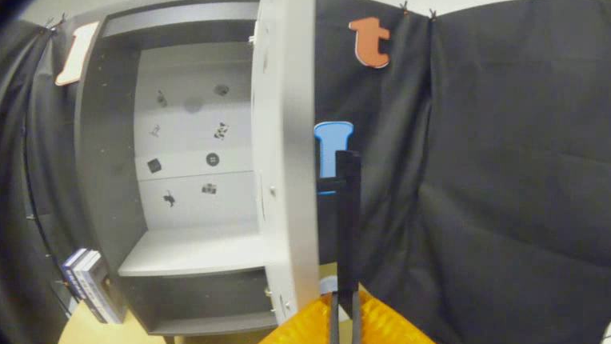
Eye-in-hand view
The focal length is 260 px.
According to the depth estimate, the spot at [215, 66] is 664 mm from the camera.
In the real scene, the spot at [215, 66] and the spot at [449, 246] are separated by 1174 mm, point to point.
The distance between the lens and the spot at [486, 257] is 775 mm.
